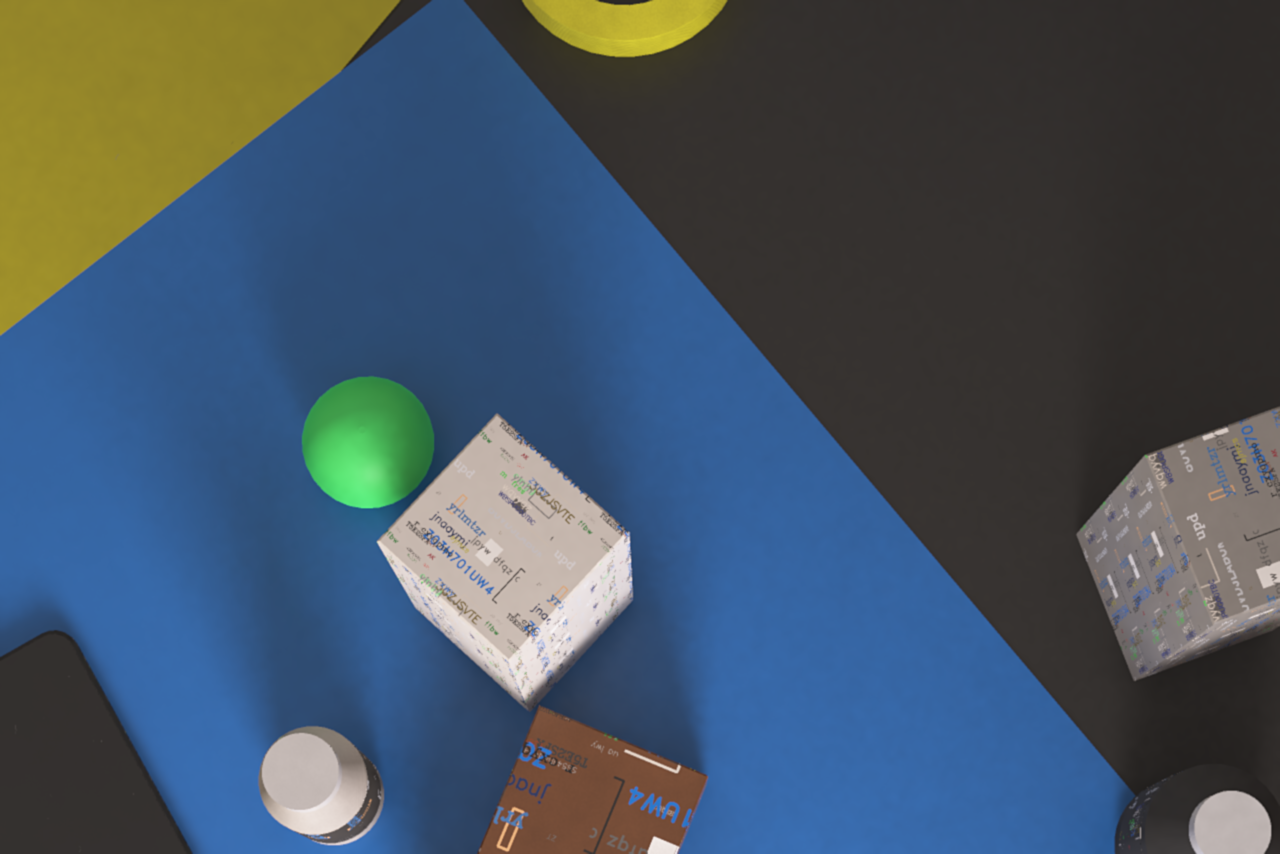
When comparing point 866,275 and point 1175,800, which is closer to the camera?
point 1175,800

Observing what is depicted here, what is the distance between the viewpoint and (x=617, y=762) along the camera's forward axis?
1.278 meters

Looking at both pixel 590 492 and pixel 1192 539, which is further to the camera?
pixel 590 492

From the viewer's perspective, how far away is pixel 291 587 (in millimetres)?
1350

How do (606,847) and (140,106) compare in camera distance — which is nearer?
(606,847)

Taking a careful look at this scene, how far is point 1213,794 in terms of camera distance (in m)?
1.226

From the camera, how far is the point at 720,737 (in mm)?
1337

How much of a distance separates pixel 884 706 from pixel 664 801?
120 mm

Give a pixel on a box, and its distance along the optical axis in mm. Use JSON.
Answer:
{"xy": [512, 562], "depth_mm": 1158}

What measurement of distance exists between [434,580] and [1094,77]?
42.5cm

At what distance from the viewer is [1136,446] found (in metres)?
1.360

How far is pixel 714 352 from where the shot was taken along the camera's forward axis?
1369mm

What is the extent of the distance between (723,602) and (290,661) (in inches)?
7.48

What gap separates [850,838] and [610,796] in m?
0.118

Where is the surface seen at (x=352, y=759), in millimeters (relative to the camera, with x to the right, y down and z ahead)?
(-115, 133, 1237)

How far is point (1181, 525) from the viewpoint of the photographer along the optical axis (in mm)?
1156

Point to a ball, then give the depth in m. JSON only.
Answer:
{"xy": [368, 442], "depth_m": 1.305}

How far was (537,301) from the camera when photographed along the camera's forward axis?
1374 mm

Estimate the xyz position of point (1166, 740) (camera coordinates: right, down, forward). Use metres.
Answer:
(0.227, 0.135, 1.336)
